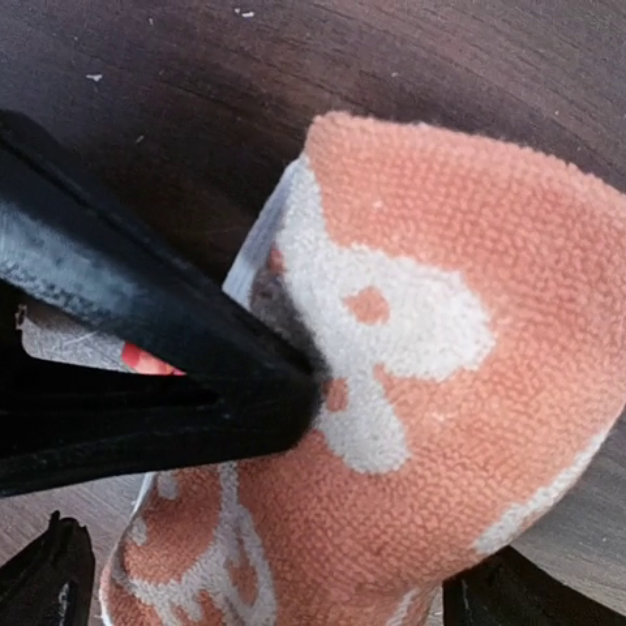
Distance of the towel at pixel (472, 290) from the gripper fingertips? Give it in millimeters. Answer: About 73 mm straight-line.
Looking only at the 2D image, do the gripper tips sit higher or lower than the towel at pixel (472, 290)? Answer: The gripper tips are lower in the 2D image.
